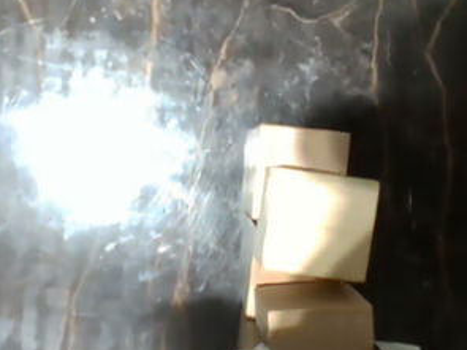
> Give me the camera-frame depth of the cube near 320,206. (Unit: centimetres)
20.1 centimetres
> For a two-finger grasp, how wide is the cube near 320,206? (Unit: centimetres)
3.1 centimetres
